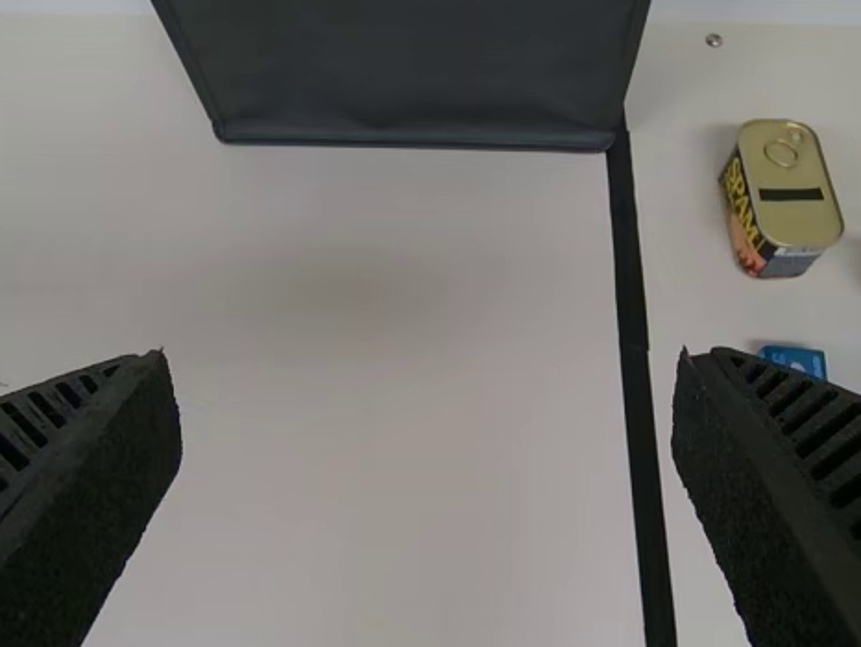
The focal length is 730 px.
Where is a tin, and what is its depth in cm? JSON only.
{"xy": [778, 191], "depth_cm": 47.3}
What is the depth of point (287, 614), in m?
0.400
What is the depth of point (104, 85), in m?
0.552
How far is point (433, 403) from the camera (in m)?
0.452
